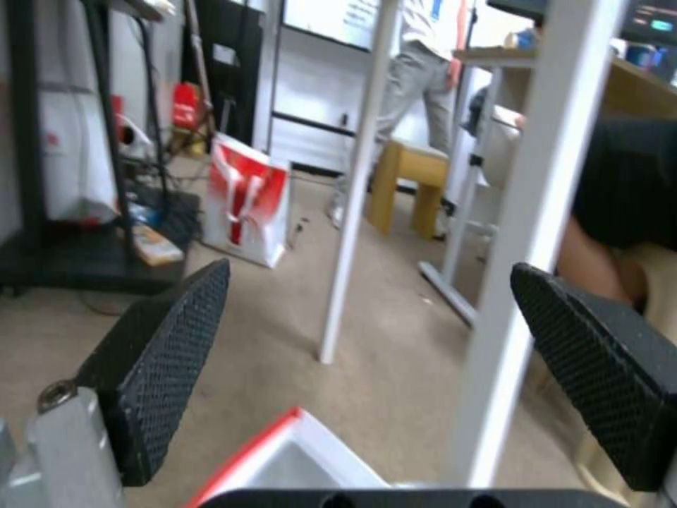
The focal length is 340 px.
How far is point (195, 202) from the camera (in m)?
1.427
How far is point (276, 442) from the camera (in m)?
0.289
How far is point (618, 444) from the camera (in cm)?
8.0
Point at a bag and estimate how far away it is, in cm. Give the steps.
Position in the image: (247, 188)
Edge pixels: (206, 196), (288, 205)
Apparent size = sqrt((288 - 206)^2 + (205 - 196)^2) = 82 px
Physical size ≈ 30.5 cm
Depth = focal length * physical size / apparent size = 340 * 30.5 / 82 = 126.5 cm
